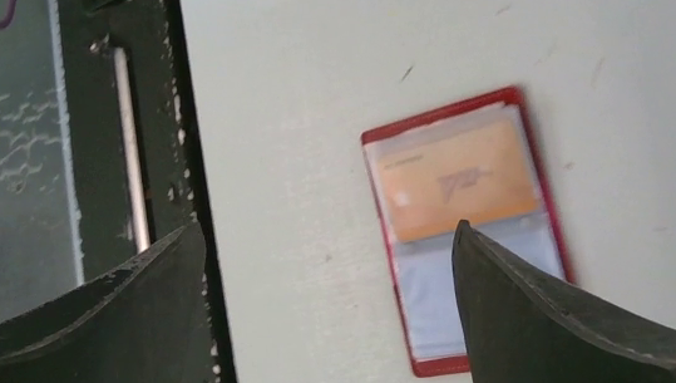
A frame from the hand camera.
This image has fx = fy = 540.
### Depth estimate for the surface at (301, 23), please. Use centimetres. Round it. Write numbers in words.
Thirty-nine centimetres

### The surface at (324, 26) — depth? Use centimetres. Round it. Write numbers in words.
Thirty-eight centimetres

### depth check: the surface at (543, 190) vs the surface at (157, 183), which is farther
The surface at (157, 183)

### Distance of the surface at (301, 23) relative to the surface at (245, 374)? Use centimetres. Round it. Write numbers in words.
Twenty-six centimetres

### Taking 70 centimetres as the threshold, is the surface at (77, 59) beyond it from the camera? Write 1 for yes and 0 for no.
0

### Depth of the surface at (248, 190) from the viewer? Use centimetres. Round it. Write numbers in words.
Forty centimetres

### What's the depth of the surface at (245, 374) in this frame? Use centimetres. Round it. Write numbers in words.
Thirty-nine centimetres

